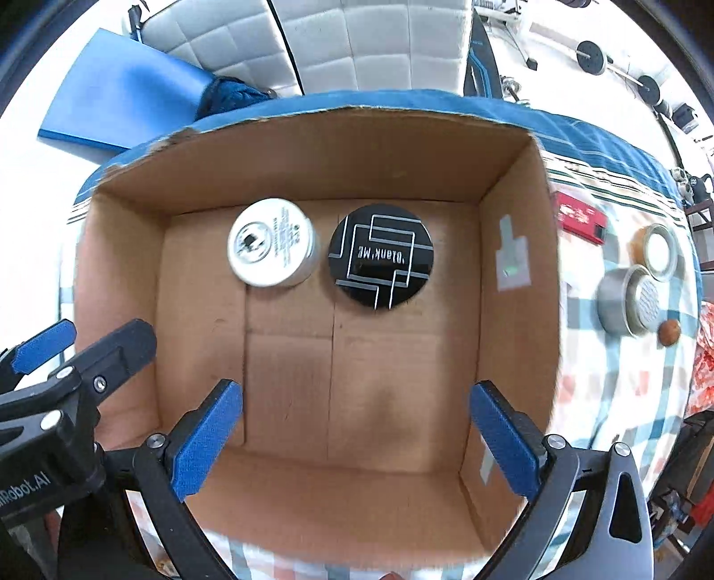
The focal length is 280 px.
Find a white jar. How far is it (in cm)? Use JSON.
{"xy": [272, 241], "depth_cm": 19.1}
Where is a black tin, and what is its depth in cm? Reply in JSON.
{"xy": [380, 255], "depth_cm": 18.7}
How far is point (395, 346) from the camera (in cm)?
21.4
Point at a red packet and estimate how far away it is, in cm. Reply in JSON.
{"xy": [580, 217], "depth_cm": 18.9}
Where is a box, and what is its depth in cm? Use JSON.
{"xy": [518, 250], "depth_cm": 14.3}
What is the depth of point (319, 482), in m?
0.192
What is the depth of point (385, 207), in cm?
18.5
